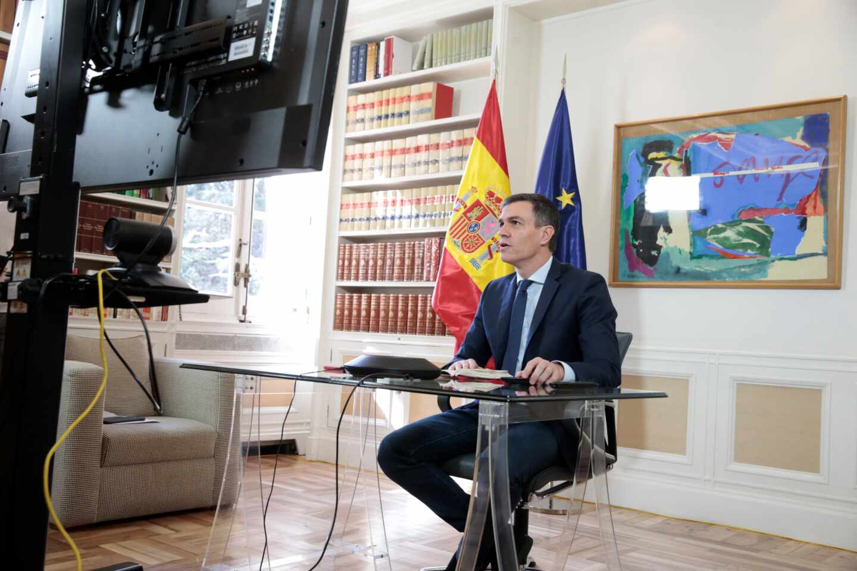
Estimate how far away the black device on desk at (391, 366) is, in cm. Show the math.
Edge pixels: (342, 366), (441, 370)
Physical size ≈ 23.3 cm
Apparent size = √((441 - 342)² + (370 - 366)²) = 99 px
Focal length ≈ 780 px
Depth = focal length × physical size / apparent size = 780 × 23.3 / 99 = 183.6 cm
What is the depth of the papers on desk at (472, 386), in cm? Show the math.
Edge pixels: (439, 384), (502, 387)
Physical size ≈ 13.5 cm
Apparent size = √((502 - 439)² + (387 - 384)²) = 63 px
Depth = focal length × physical size / apparent size = 780 × 13.5 / 63 = 167.1 cm
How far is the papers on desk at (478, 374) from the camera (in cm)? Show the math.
Edge pixels: (443, 371), (510, 375)
Physical size ≈ 16.9 cm
Apparent size = √((510 - 443)² + (375 - 371)²) = 67 px
Depth = focal length × physical size / apparent size = 780 × 16.9 / 67 = 196.7 cm
